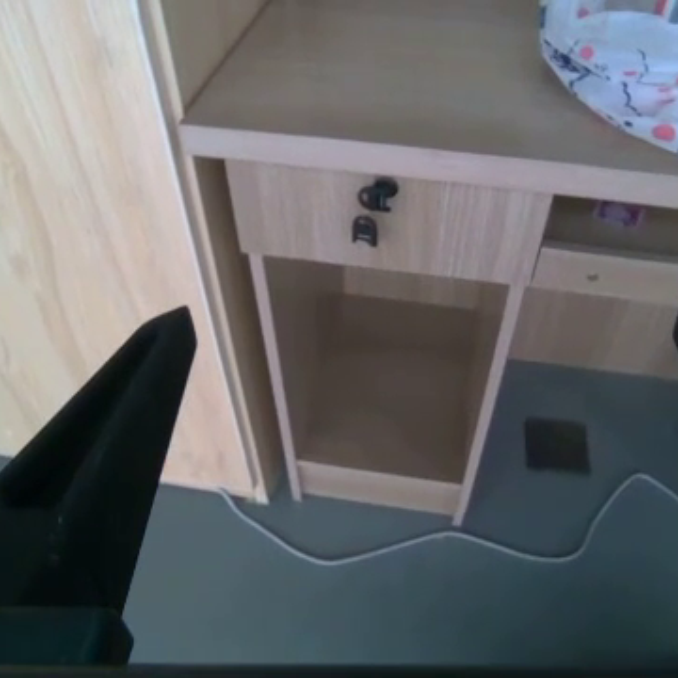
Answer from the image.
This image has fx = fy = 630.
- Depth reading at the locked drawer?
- 57.7 cm.
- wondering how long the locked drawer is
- 28.3 cm.
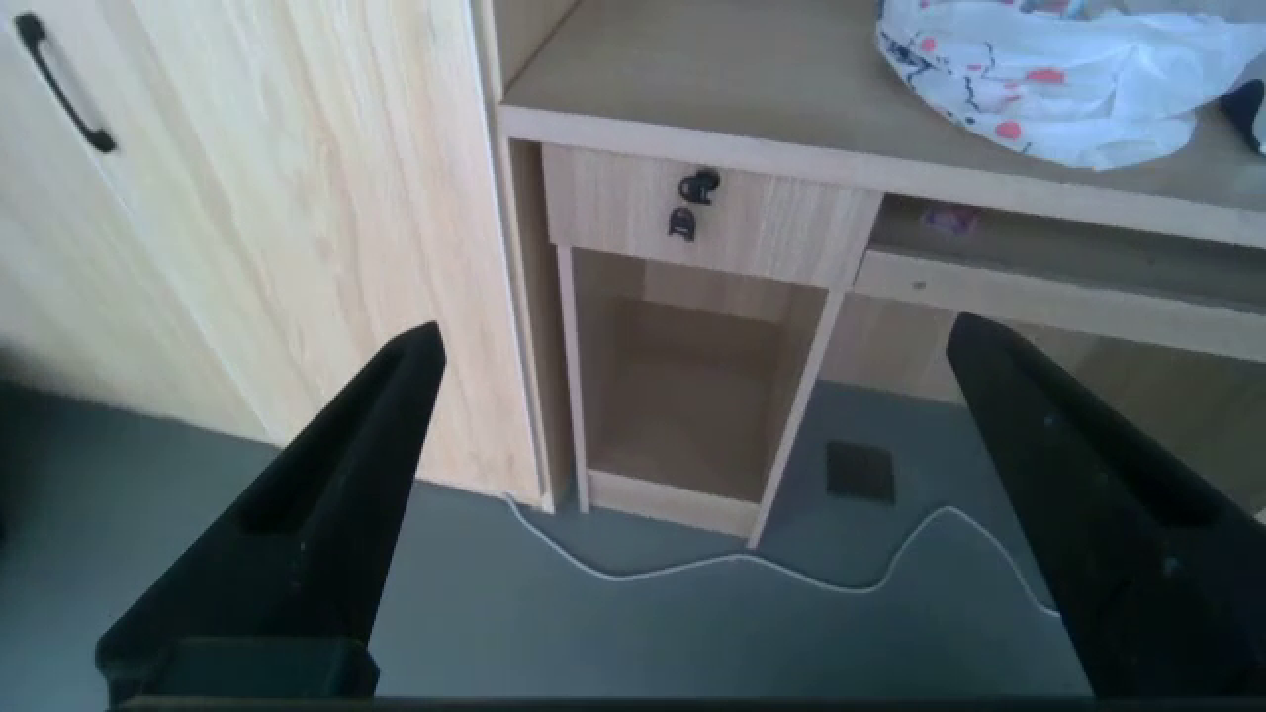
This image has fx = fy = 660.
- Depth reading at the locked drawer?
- 57.2 cm.
